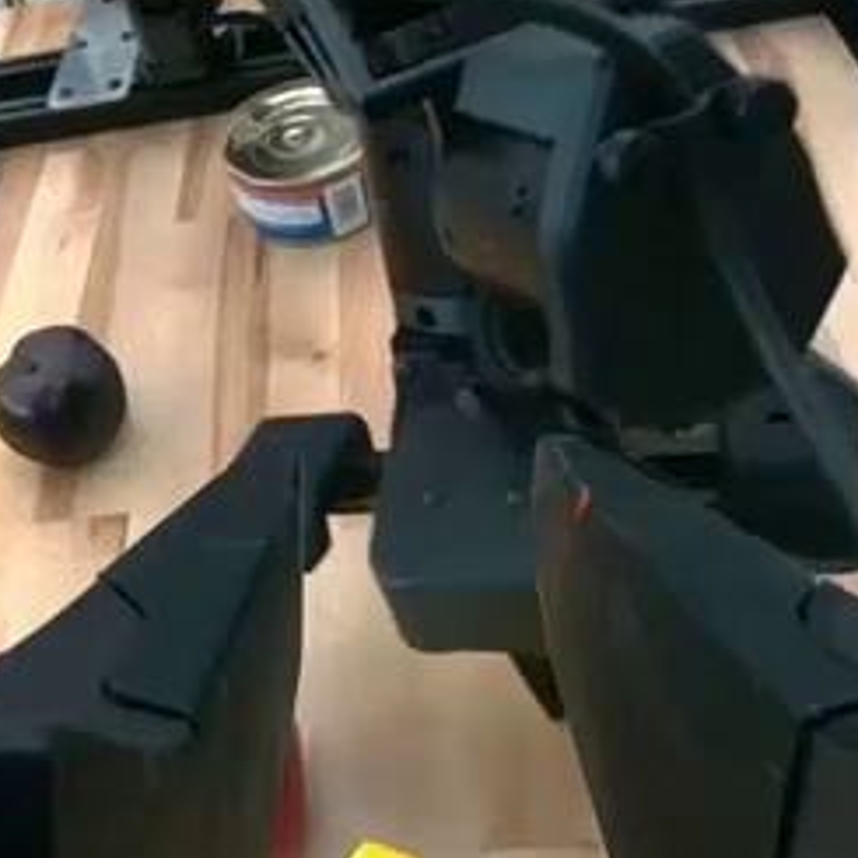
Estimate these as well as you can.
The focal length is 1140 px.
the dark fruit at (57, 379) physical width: 5.6 cm
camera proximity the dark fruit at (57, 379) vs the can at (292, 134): the dark fruit
